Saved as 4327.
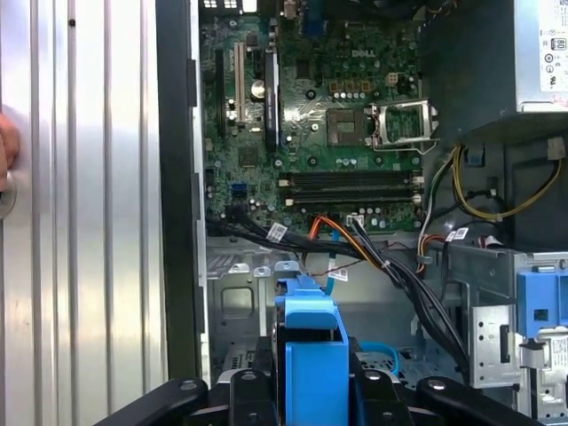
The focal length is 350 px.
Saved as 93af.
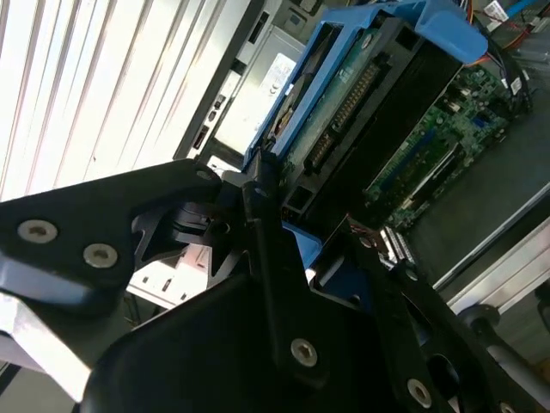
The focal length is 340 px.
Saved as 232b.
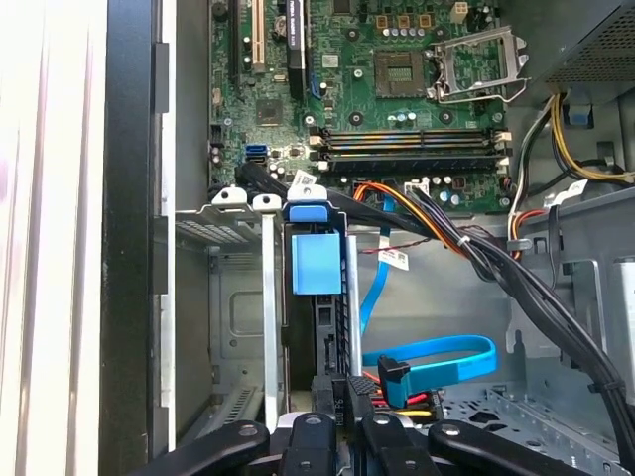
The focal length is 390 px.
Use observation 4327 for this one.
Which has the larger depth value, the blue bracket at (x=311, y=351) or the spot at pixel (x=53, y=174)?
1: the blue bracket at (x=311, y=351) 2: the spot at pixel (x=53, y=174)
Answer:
2
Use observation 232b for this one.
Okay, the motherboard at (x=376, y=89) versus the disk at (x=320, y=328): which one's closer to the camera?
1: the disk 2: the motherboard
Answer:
1
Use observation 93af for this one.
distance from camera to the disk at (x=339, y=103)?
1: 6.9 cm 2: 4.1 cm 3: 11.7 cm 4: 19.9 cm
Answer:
3
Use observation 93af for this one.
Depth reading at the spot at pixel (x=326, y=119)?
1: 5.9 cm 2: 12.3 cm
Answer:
2
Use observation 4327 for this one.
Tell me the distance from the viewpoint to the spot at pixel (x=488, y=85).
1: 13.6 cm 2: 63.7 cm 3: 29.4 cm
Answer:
3
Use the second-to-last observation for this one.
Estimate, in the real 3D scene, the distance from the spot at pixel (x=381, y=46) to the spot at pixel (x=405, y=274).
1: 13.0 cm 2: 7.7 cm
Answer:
2
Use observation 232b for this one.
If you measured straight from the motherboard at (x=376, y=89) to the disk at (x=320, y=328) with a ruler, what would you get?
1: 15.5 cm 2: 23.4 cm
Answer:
2
